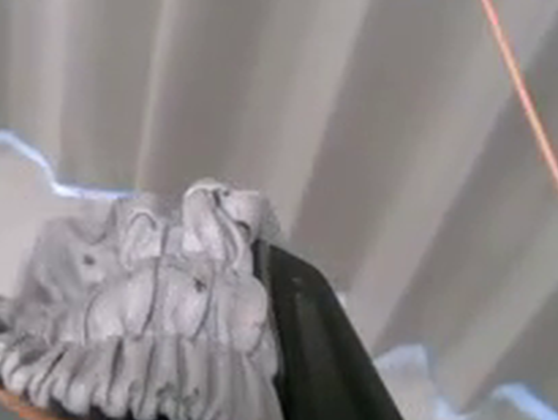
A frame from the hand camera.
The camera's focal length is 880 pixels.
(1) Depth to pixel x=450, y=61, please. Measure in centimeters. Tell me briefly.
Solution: The camera sees pixel x=450, y=61 at a depth of 107.7 centimeters.
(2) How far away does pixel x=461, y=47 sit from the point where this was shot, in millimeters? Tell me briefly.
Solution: Relative to the camera, pixel x=461, y=47 sits at a depth of 1061 millimeters.
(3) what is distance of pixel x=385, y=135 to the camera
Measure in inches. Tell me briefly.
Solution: The camera sees pixel x=385, y=135 at a depth of 46.1 inches.
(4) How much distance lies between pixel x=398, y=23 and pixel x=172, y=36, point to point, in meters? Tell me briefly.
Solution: Measured in 3D, the distance from pixel x=398, y=23 to pixel x=172, y=36 is 0.312 meters.
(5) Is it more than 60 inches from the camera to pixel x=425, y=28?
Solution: No.
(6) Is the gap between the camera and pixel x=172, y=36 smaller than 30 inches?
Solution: No.
